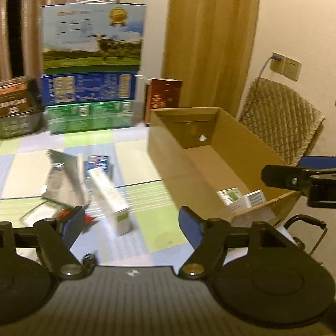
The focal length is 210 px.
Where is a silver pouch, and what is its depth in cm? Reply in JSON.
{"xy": [62, 174], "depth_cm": 38.2}
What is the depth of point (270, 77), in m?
0.70
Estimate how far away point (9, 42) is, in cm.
104.9
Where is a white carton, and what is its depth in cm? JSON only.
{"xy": [112, 196], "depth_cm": 33.4}
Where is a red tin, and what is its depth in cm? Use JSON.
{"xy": [162, 96], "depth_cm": 58.8}
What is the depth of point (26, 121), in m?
0.55
